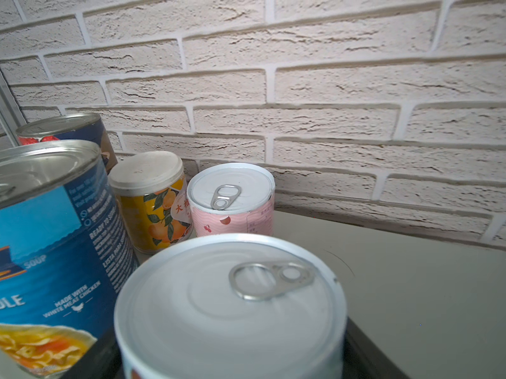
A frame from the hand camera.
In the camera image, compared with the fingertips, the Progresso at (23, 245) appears higher.
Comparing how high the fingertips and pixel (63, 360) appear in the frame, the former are higher.
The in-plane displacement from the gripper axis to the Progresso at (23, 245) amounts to 8.8 cm left and 2.4 cm up.
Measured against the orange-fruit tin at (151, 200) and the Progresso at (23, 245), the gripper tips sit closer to the Progresso.
